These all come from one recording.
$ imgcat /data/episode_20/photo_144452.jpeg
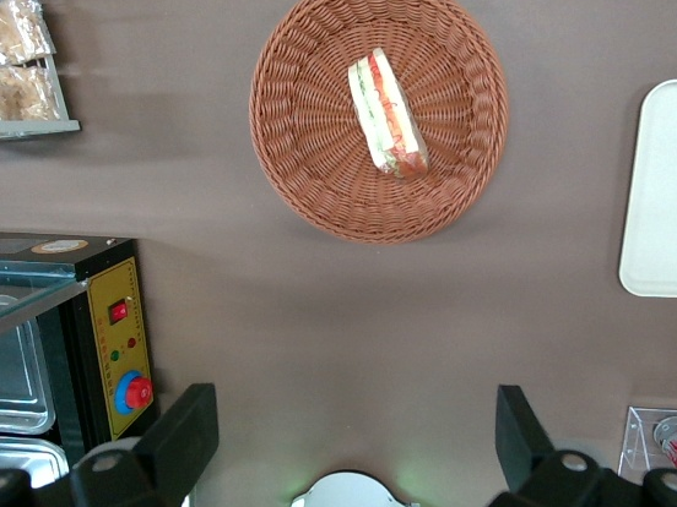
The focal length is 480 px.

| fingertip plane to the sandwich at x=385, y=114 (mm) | 353 |
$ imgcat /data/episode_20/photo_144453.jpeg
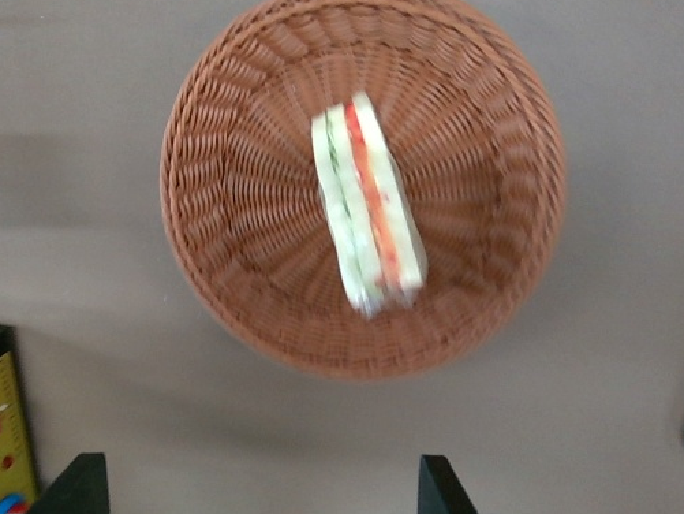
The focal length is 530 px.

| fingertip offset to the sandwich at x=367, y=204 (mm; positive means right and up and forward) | (53, 78, 201) |
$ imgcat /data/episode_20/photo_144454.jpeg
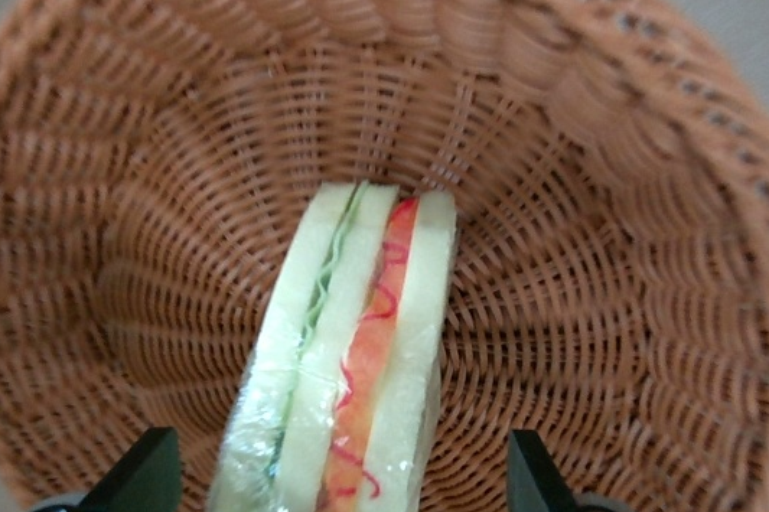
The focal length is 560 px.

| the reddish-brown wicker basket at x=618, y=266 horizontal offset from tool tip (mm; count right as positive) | 90 |
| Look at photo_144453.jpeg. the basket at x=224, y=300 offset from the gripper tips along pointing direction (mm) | 283 |
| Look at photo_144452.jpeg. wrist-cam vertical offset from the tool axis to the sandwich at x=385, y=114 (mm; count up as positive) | 126 |
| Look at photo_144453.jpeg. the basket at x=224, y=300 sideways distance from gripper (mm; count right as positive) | -55 |
